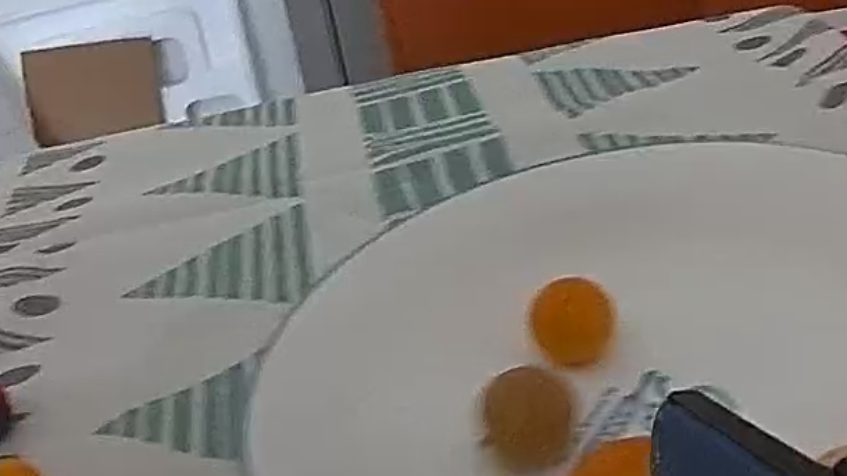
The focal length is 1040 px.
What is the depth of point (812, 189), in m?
0.281
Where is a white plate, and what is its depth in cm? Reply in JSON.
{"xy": [836, 293], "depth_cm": 26.1}
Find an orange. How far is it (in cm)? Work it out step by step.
Position in the image: (574, 318)
Edges: (572, 278), (572, 365)
Span in pixels = 365 - 278 = 87 px
Actual span: about 2.4 cm
Distance from the camera = focal length * actual span / span in pixels = 1040 * 2.4 / 87 = 28.7 cm
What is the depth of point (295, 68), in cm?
176.3
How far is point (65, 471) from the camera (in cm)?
29.2
